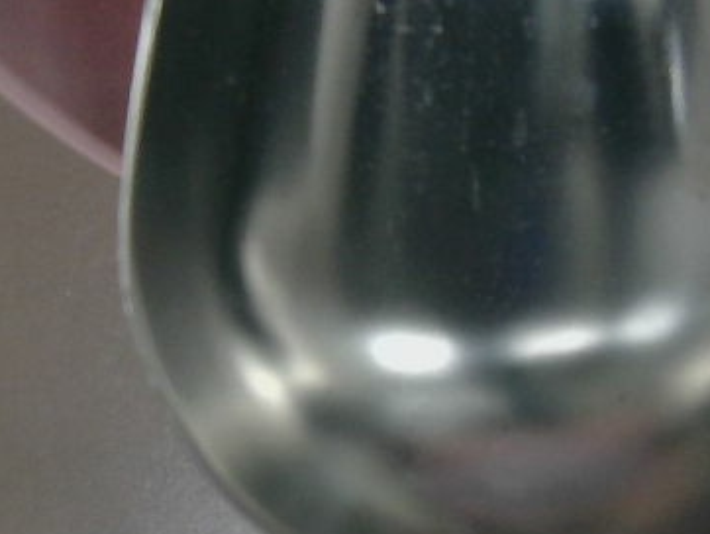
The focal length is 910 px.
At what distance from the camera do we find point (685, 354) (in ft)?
0.352

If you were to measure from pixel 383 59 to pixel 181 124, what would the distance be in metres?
0.025

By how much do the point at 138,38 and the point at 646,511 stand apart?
103 mm

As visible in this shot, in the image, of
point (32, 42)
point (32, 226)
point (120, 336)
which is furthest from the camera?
point (120, 336)

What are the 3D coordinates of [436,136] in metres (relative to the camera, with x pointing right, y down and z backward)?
(0.010, -0.016, -0.110)

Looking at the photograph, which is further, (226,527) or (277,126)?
(226,527)

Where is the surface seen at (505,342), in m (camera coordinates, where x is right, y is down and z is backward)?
(0.018, 0.009, -0.108)

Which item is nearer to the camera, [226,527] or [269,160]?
[269,160]

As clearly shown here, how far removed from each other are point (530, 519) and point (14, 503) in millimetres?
264

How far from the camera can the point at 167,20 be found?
11.5cm

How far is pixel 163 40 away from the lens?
115 mm

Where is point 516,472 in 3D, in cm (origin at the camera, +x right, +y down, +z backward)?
(1.9, 2.4, -10.5)

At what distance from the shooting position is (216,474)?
0.358 feet

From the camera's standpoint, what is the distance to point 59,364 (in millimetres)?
284

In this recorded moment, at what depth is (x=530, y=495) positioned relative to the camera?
0.340 ft

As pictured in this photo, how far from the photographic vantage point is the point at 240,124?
0.113 metres

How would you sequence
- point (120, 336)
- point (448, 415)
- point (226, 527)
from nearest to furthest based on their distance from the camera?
point (448, 415)
point (120, 336)
point (226, 527)

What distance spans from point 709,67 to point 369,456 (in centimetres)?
6.2

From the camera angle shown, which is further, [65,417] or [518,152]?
[65,417]

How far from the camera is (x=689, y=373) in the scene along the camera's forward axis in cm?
10.7

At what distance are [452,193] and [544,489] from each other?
0.037m

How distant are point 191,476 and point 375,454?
233 mm

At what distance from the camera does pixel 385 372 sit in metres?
0.109
